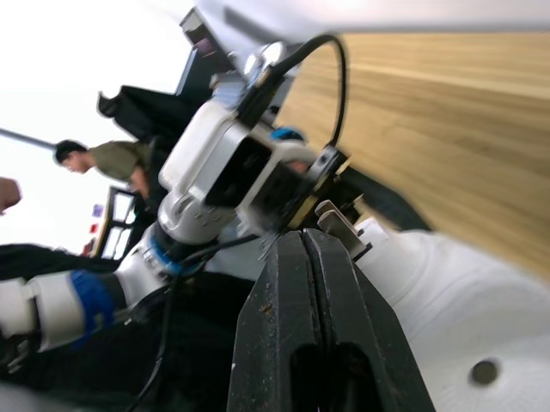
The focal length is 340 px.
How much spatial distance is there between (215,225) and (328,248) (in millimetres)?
223

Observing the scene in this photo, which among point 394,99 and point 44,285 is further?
point 394,99

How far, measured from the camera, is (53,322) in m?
0.292

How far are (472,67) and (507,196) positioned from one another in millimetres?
141

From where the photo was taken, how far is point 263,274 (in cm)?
7.9

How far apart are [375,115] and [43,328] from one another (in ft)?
1.403

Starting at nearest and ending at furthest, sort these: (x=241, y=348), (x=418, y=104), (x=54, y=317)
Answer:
1. (x=241, y=348)
2. (x=54, y=317)
3. (x=418, y=104)

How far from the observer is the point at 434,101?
36.1 centimetres

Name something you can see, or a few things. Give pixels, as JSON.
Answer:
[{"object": "person", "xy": [107, 158]}]

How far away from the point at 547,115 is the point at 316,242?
281mm

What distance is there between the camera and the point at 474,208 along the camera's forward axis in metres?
0.296

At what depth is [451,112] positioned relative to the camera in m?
0.339

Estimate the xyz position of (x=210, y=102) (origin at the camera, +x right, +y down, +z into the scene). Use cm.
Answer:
(-3.7, -5.7, 19.2)

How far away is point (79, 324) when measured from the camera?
30.7 centimetres

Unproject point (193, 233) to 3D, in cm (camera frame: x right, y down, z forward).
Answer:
(-7.0, 2.6, 29.1)

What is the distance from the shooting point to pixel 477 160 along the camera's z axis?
0.303 metres

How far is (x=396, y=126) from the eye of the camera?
1.314ft

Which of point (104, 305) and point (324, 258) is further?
point (104, 305)
